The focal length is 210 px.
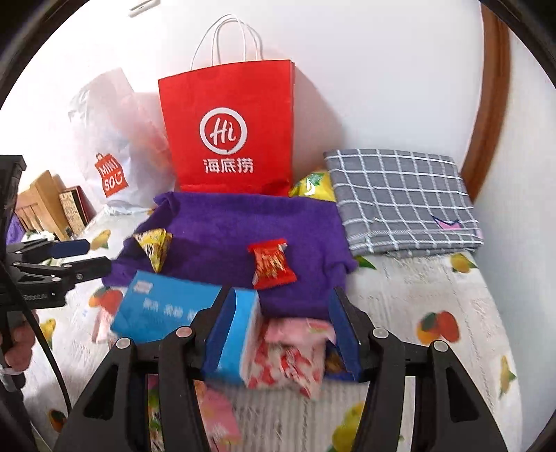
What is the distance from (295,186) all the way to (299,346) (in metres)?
0.282

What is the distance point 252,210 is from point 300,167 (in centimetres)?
15.9

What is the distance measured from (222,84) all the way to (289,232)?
0.265 m

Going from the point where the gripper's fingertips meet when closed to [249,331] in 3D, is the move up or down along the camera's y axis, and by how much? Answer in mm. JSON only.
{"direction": "down", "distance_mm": 48}

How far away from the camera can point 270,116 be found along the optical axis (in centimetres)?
29.5

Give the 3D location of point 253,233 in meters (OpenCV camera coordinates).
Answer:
(-0.048, -0.006, 0.351)

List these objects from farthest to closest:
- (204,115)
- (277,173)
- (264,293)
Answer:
(277,173)
(204,115)
(264,293)

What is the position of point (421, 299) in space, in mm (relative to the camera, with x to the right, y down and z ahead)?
(199, 90, 251)

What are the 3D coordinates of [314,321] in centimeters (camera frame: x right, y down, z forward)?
(3.2, 8.5, 20.3)

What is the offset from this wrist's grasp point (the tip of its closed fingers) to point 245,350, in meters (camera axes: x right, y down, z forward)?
(-0.033, 0.061, 0.034)

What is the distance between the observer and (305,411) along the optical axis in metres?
0.159

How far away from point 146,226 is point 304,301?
0.968 feet

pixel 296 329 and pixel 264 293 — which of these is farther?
pixel 264 293

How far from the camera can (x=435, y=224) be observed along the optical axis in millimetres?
326

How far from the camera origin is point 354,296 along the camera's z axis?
262mm

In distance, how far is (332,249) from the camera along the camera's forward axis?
0.290 meters

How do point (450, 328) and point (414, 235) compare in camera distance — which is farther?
point (414, 235)

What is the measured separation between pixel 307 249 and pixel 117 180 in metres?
0.405

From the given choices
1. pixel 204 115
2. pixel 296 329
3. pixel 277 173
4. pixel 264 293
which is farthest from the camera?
pixel 277 173

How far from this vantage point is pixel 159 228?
0.348 metres

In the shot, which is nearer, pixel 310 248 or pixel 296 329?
pixel 296 329

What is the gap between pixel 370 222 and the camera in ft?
1.040

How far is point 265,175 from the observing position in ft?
1.197

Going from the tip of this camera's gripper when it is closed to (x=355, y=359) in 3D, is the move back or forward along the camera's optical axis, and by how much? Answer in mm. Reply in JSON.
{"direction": "back", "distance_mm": 63}

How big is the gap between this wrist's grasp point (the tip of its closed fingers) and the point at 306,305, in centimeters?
9.8

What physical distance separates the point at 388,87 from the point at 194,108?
1.223 feet

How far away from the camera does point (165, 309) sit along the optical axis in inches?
7.10
